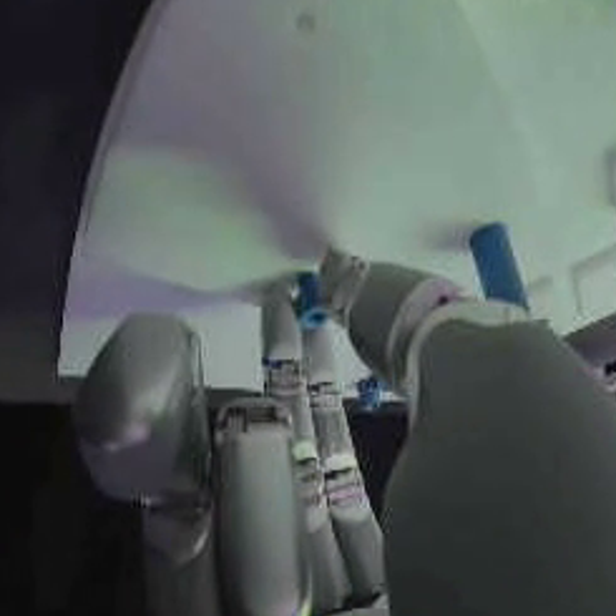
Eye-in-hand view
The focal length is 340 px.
### How far away does the spot at (338, 220) sit from the point where this was shot? Answer in a sentence.
The spot at (338, 220) appears at a camera distance of 11.7 cm.

### How far away does the spot at (599, 260) sit from the point where this was shot? Answer in a sentence.
The spot at (599, 260) appears at a camera distance of 16.0 cm.

### How far away does the spot at (516, 139) sit from the point where this was shot? Answer in a sentence.
The spot at (516, 139) appears at a camera distance of 9.9 cm.

### How far away does the spot at (295, 84) sit from the point where this was shot? Answer in a sentence.
The spot at (295, 84) appears at a camera distance of 7.8 cm.

### How far away does the spot at (235, 109) sit from the point where this was shot? Answer in a sentence.
The spot at (235, 109) appears at a camera distance of 8.0 cm.

